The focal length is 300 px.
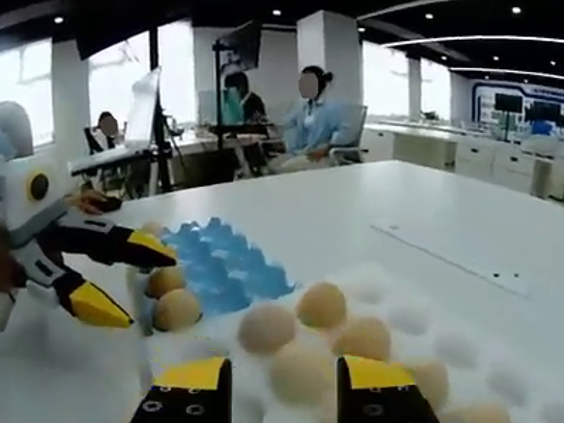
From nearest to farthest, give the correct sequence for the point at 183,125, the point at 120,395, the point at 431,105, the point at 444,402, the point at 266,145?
1. the point at 444,402
2. the point at 120,395
3. the point at 266,145
4. the point at 183,125
5. the point at 431,105

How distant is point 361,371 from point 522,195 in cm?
90.2

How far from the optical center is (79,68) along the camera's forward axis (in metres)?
3.321

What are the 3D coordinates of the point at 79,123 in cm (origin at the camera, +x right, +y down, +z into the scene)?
(-300.5, -132.5, 354.6)

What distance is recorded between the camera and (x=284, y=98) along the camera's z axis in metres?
4.872

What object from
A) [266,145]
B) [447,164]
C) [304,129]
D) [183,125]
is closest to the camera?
[304,129]

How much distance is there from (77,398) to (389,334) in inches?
10.03

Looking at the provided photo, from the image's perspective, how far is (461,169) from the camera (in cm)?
237.5

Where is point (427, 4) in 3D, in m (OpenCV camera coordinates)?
(2.168, -3.122, 3.269)

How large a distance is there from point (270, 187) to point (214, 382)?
0.700 metres

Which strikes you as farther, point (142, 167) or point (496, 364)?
point (142, 167)

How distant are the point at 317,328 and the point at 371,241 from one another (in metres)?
0.255

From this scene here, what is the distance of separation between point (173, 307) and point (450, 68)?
7732 mm

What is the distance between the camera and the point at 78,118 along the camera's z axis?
3515mm

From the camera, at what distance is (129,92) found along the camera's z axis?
3.806m

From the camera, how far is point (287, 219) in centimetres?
54.1

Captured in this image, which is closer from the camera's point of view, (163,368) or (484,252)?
(163,368)

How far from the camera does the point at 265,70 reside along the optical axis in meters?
4.621

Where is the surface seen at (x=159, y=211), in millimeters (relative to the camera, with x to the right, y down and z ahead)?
(-269, -1, 613)

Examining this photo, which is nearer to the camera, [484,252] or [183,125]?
[484,252]

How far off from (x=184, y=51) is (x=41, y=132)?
99.93 inches

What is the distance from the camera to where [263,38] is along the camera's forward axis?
4.478 metres

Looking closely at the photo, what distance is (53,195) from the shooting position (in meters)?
0.212
